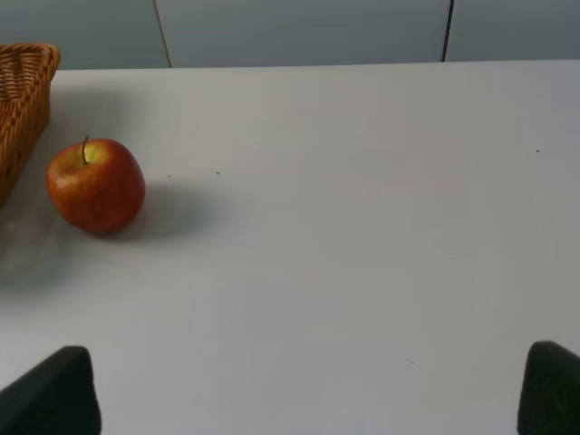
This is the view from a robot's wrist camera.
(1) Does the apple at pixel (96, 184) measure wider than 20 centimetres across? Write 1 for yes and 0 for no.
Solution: 0
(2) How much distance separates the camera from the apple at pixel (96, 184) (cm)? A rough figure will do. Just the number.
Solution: 47
